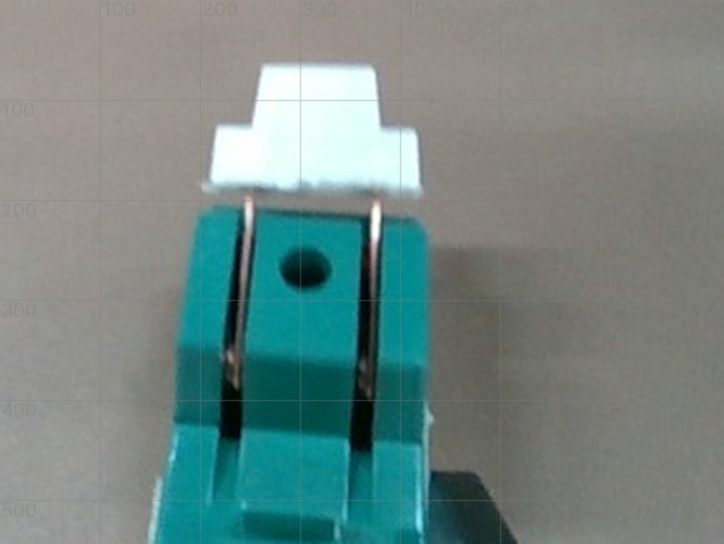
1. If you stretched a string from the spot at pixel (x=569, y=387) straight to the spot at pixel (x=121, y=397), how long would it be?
Measured in 3D, the distance from the spot at pixel (x=569, y=387) to the spot at pixel (x=121, y=397) is 9.4 cm.
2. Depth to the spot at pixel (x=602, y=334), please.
In camera coordinates, the spot at pixel (x=602, y=334) has a depth of 22.2 cm.
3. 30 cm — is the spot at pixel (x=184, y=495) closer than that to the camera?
yes
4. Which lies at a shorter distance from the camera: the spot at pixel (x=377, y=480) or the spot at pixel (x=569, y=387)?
Comparing how far the spot at pixel (x=377, y=480) and the spot at pixel (x=569, y=387) are from the camera, the nearer is the spot at pixel (x=377, y=480).
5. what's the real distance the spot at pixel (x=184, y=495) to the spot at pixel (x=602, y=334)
The straight-line distance between the spot at pixel (x=184, y=495) and the spot at pixel (x=602, y=334) is 10.3 cm.
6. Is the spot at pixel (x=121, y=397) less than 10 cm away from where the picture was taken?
no
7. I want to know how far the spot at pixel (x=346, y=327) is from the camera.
From where the picture was taken, the spot at pixel (x=346, y=327) is about 16.5 cm away.
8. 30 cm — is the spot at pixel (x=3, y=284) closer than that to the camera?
yes
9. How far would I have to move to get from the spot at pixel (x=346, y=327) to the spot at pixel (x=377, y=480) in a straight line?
The distance of the spot at pixel (x=346, y=327) from the spot at pixel (x=377, y=480) is about 2.6 cm.
